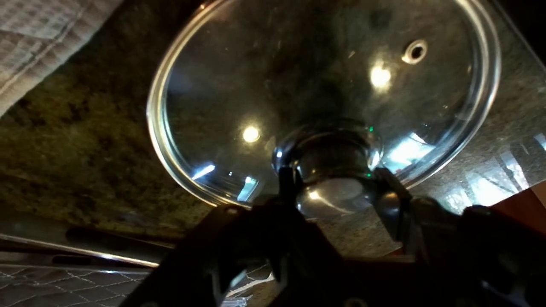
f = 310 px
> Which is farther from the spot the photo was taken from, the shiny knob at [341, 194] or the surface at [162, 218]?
surface at [162, 218]
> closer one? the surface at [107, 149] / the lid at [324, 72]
lid at [324, 72]
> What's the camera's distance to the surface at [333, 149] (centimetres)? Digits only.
15.7
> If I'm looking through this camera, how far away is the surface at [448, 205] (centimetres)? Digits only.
29.3
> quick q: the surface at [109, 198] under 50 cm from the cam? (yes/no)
Yes.
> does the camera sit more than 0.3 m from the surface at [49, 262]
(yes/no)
No.
